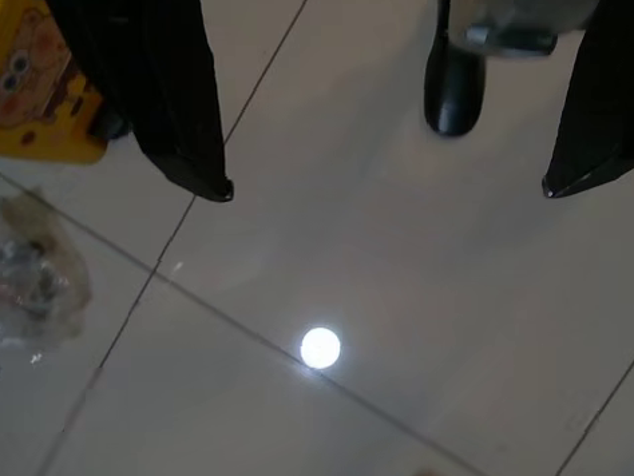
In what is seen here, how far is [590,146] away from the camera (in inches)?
3.61

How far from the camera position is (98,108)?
0.664 m

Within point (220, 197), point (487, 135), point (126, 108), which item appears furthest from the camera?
point (487, 135)

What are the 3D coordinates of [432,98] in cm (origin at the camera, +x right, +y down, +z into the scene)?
(13.9, -16.7, 63.2)

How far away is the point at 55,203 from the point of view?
0.733 meters

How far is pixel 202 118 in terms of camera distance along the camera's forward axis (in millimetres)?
98

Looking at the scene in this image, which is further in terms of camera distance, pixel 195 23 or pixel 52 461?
pixel 52 461

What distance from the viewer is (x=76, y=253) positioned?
0.724 metres

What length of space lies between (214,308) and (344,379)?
19.7cm

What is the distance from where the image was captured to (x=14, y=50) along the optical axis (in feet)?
1.551

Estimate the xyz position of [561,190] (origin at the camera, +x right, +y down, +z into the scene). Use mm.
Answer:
(49, -10, 104)

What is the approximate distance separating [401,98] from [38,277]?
51.3cm

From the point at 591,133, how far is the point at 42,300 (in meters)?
0.733

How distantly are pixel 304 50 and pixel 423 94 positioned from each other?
159 mm

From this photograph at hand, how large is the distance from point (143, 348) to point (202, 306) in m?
0.103

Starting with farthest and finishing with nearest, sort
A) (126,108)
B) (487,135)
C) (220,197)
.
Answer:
(487,135)
(220,197)
(126,108)

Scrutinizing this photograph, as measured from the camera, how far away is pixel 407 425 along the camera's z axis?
69.3cm

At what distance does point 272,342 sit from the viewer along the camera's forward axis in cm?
70.8

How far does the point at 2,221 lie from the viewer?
67.1 centimetres

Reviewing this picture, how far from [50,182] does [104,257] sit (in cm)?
12.6

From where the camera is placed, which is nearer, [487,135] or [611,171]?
[611,171]

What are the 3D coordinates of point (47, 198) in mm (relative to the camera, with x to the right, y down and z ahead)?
(-365, -53, 734)
